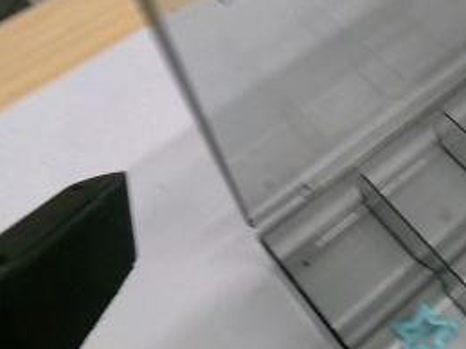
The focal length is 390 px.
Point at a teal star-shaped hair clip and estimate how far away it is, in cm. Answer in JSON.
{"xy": [423, 331], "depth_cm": 19.0}
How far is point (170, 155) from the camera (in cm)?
23.2
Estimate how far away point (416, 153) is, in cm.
22.8
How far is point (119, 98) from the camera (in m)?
0.248
